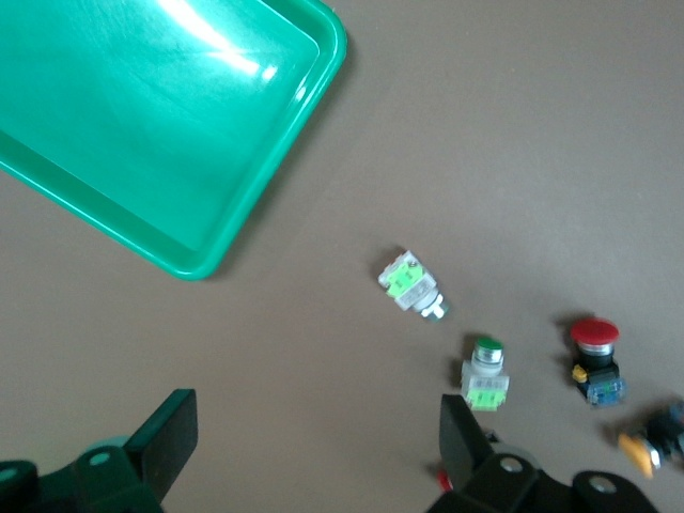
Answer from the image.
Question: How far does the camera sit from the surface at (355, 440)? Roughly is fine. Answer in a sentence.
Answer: I'd say 44 centimetres.

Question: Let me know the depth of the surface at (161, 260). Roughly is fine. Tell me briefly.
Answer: Around 36 centimetres.

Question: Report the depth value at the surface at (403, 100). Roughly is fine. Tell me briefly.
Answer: Looks like 34 centimetres.

